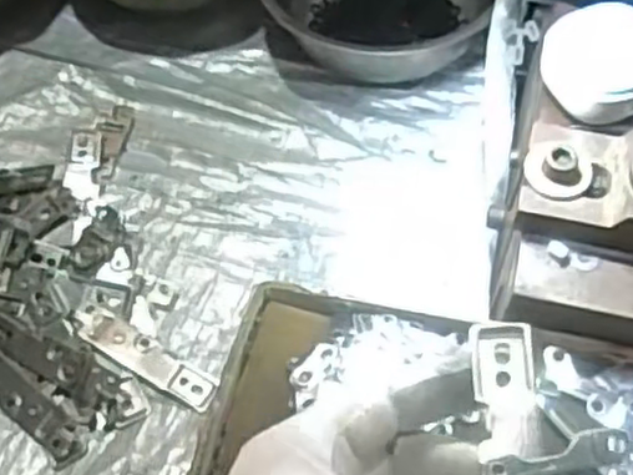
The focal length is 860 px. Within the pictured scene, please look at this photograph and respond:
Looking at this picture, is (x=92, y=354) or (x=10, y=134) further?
(x=10, y=134)

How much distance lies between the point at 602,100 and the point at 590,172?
0.045 metres

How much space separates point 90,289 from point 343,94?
20.7 cm

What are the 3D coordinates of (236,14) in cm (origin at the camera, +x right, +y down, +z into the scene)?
(-5.5, -15.3, 59.5)

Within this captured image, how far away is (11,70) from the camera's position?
1.888ft

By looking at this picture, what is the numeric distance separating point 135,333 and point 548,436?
0.224m

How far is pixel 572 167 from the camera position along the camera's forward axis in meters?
0.373

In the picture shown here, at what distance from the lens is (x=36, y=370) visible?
1.499ft

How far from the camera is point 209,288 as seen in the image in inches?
19.45

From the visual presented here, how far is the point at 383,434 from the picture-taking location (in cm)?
27.5

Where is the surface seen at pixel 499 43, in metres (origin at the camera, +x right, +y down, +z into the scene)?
(0.106, -0.112, 0.498)

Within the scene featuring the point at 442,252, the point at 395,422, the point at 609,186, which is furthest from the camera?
the point at 442,252

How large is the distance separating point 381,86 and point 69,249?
8.83 inches

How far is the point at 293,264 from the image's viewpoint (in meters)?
0.498

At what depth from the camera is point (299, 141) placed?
1.764 feet

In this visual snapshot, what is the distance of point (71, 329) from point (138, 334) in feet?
0.115

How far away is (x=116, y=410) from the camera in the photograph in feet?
1.485

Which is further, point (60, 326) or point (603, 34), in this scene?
point (60, 326)

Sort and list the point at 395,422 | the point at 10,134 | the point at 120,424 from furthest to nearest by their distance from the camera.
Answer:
the point at 10,134 → the point at 120,424 → the point at 395,422

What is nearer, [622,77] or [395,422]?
[395,422]

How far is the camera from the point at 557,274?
37.5 cm

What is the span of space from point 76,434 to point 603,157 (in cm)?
29.3

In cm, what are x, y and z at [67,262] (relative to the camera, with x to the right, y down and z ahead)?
(-13.8, 1.4, 48.2)
